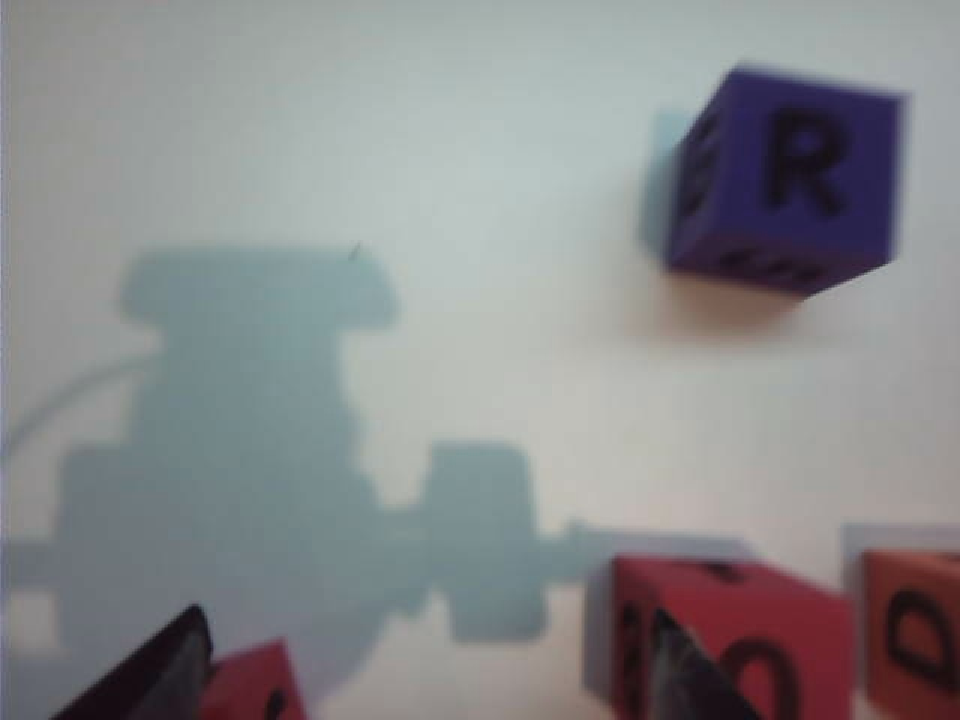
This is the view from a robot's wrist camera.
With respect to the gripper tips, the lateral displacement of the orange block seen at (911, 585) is 0.132 m to the right.
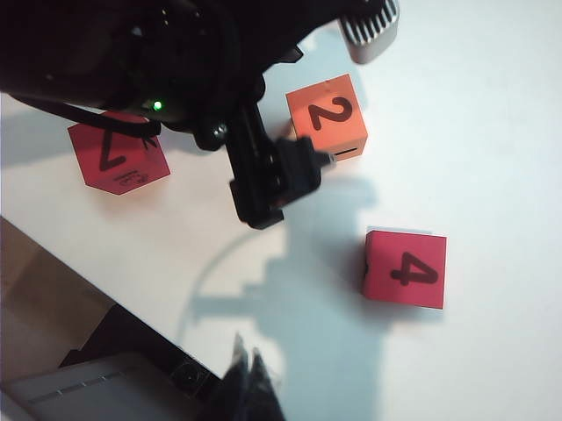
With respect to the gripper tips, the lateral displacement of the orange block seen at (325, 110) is 0.033 m to the right.
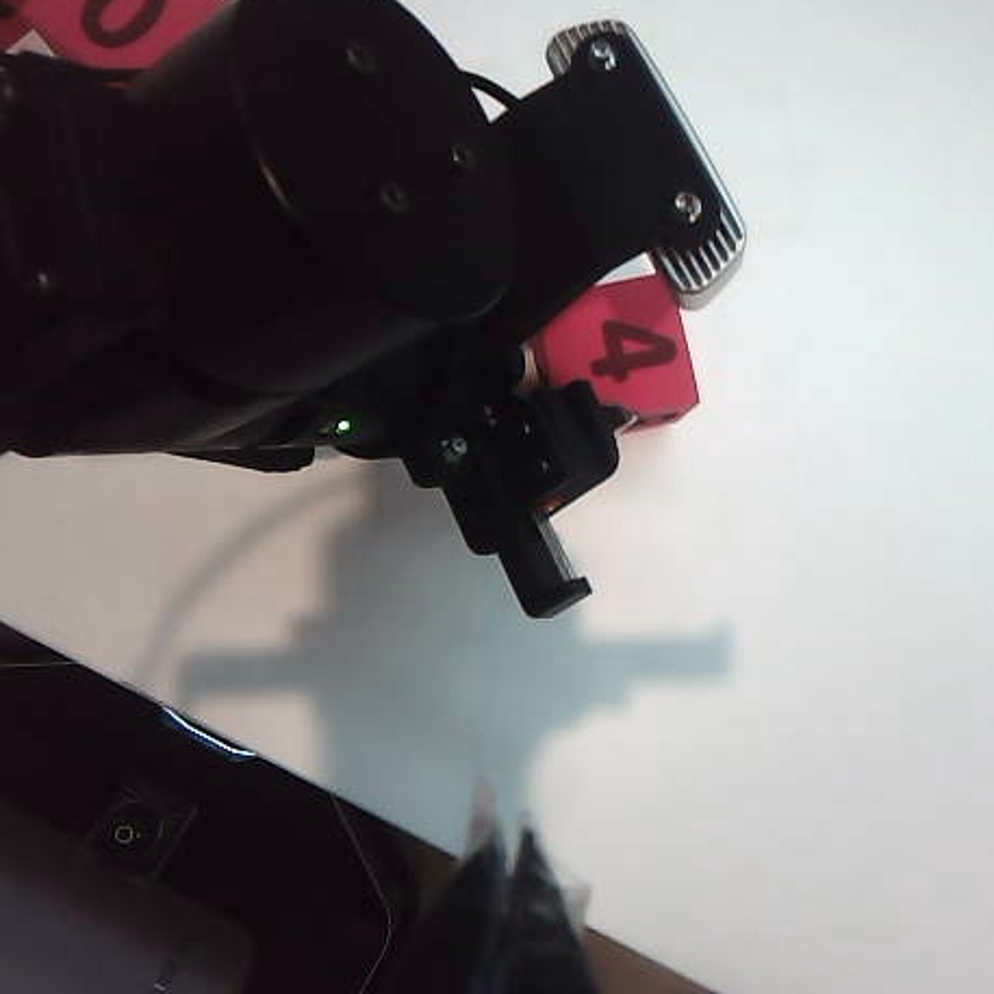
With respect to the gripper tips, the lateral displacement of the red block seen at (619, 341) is 0.010 m to the right.
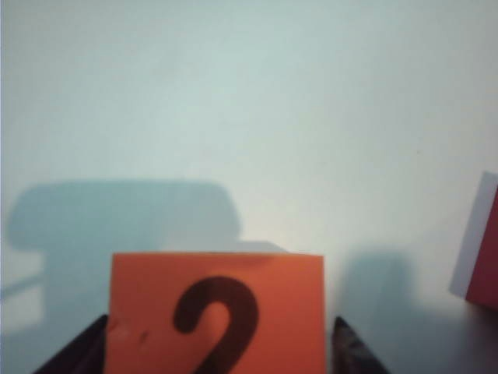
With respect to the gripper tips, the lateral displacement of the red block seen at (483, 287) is 0.092 m to the right.
